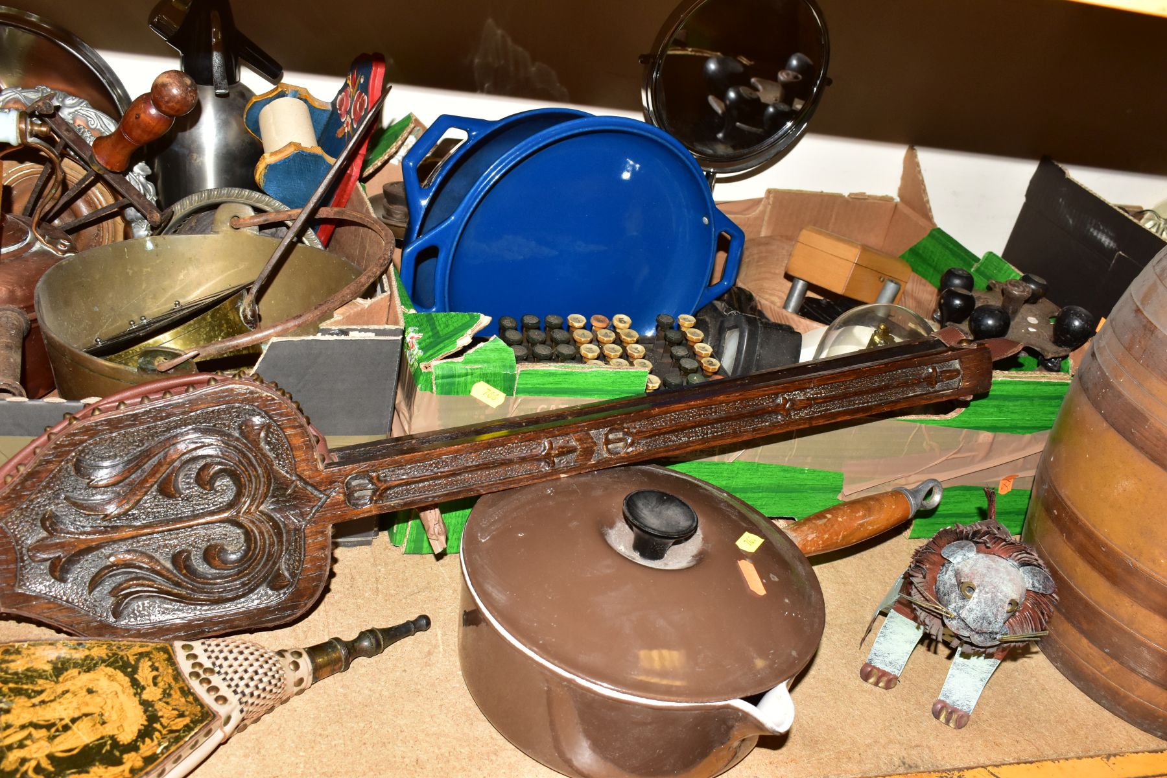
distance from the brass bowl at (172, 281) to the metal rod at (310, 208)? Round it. ~13cm
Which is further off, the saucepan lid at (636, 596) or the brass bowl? The brass bowl, I'd say.
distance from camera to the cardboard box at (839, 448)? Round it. It's 91cm away.
